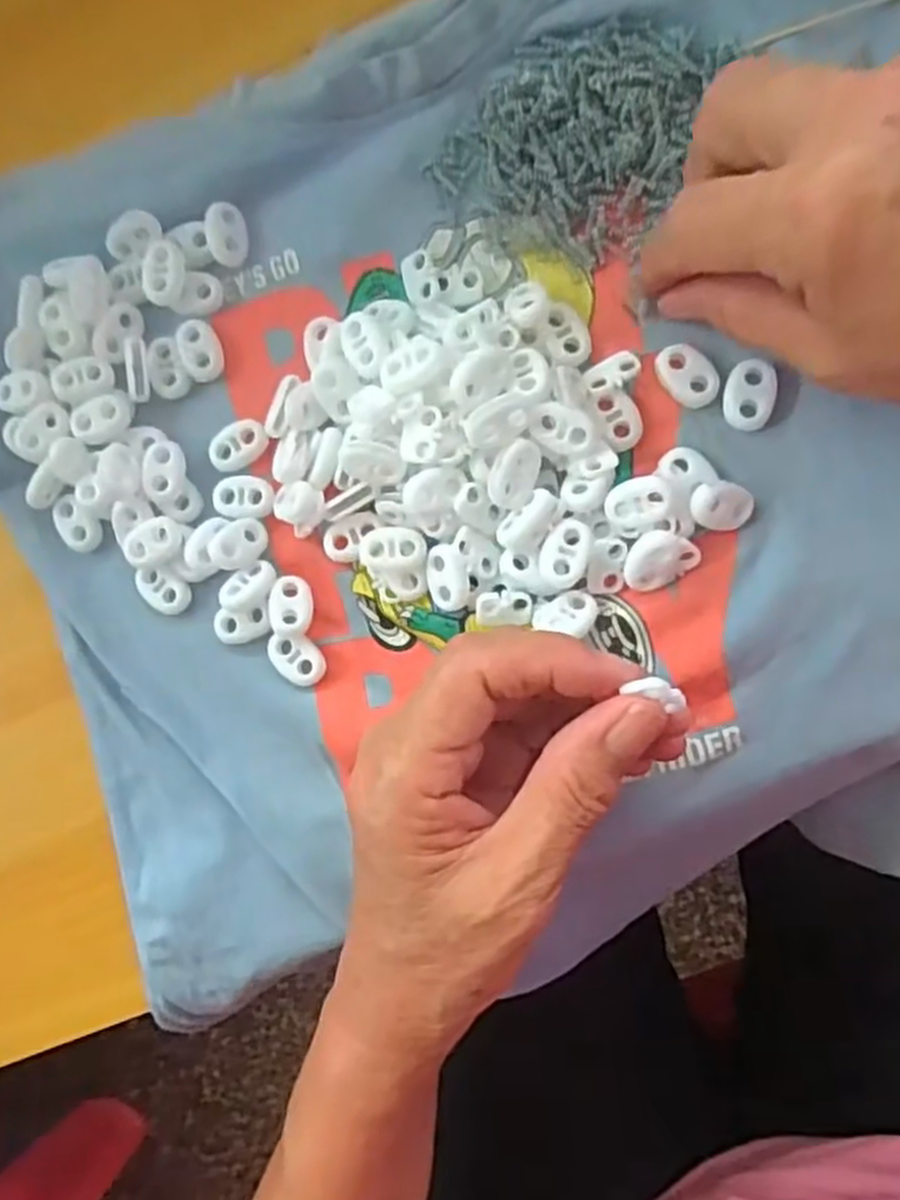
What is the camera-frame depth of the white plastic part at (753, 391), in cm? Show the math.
Edges: (750, 358), (750, 432)
True span parallel to the image plane ~ 2.4 cm
Span in pixels = 432 - 358 = 74 px
Focal length ~ 820 px
Depth = focal length * true span / span in pixels = 820 * 2.4 / 74 = 26.6 cm
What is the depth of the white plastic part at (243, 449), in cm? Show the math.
Edges: (211, 463), (263, 426)
True span parallel to the image plane ~ 2.3 cm
Span in pixels = sqrt((263 - 211)**2 + (463 - 426)**2) = 64 px
Depth = focal length * true span / span in pixels = 820 * 2.3 / 64 = 29.5 cm
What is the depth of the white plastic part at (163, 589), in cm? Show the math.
Edges: (135, 571), (188, 607)
True span parallel to the image plane ~ 2.3 cm
Span in pixels = sqrt((188 - 135)**2 + (607 - 571)**2) = 64 px
Depth = focal length * true span / span in pixels = 820 * 2.3 / 64 = 29.5 cm
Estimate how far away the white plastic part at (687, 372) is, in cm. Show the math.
Edges: (663, 348), (712, 401)
True span parallel to the image plane ~ 2.4 cm
Span in pixels = sqrt((712 - 663)**2 + (401 - 348)**2) = 72 px
Depth = focal length * true span / span in pixels = 820 * 2.4 / 72 = 27.3 cm
